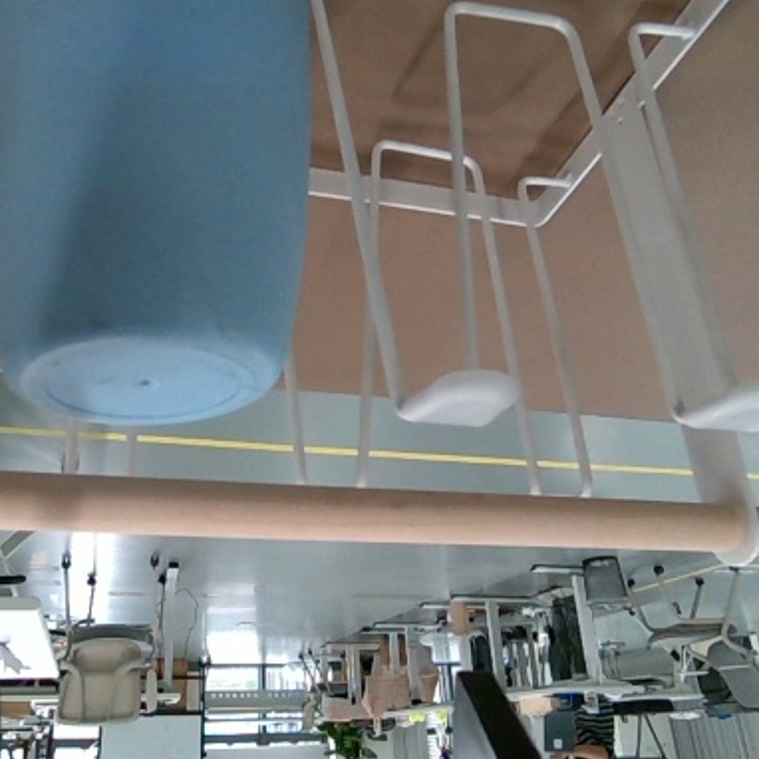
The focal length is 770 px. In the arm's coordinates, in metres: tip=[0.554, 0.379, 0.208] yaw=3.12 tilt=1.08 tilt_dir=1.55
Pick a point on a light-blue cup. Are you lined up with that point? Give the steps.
Light-blue cup: at (136, 146)
Going straight down, the gripper lands at: (231, 483)
Gap right in the image ≈ -0.014 m
Gap up in the image ≈ 0.065 m
Image right, in the arm's axes = (cos(yaw), sin(yaw)) = (cos(3.12), sin(3.12)) = (-1.000, 0.022)
Image up, in the arm's axes = (-sin(yaw), cos(yaw)) = (-0.022, -1.000)
Move = gap right × image right + gap up × image up = -0.014 × (-1.000, 0.022) + 0.065 × (-0.022, -1.000) = (0.013, -0.065) m
Goal = tip + move = (0.554, 0.379) + (0.013, -0.065) = (0.567, 0.314) m
Distance to move = √(0.013² + (-0.065)²) = 0.066 m
Lined up (within 0.02 m)? 0.066 ≥ 0.02, so no
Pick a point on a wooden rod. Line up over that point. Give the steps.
Wooden rod: at (312, 509)
Going straight down, the gripper lands at: (231, 483)
Gap right in the image ≈ 0.019 m
Gap up in the image ≈ -0.019 m
Image right, in the arm's axes = (cos(yaw), sin(yaw)) = (cos(3.12), sin(3.12)) = (-1.000, 0.022)
Image up, in the arm's axes = (-sin(yaw), cos(yaw)) = (-0.022, -1.000)
Move = gap right × image right + gap up × image up = 0.019 × (-1.000, 0.022) + (-0.019) × (-0.022, -1.000) = (-0.019, 0.019) m
Goal = tip + move = (0.554, 0.379) + (-0.019, 0.019) = (0.535, 0.398) m
Distance to move = √((-0.019)² + 0.019²) = 0.027 m
Already lined up (within 0.02 m)? 0.027 ≥ 0.02, so no
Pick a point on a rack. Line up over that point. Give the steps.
Rack: at (630, 146)
Going straight down, the gripper lands at: (231, 483)
Gap right in the image ≈ 0.143 m
Gap up in the image ≈ -0.051 m, ignoring height (the point only appears above the landing spot because of the viewpoint)
Image right, in the arm's axes = (cos(yaw), sin(yaw)) = (cos(3.12), sin(3.12)) = (-1.000, 0.022)
Image up, in the arm's axes = (-sin(yaw), cos(yaw)) = (-0.022, -1.000)
Move = gap right × image right + gap up × image up = 0.143 × (-1.000, 0.022) + (-0.051) × (-0.022, -1.000) = (-0.142, 0.054) m
Goal = tip + move = (0.554, 0.379) + (-0.142, 0.054) = (0.412, 0.433) m
Distance to move = √((-0.142)² + 0.054²) = 0.152 m
Already lined up (within 0.02 m)? 0.152 ≥ 0.02, so no
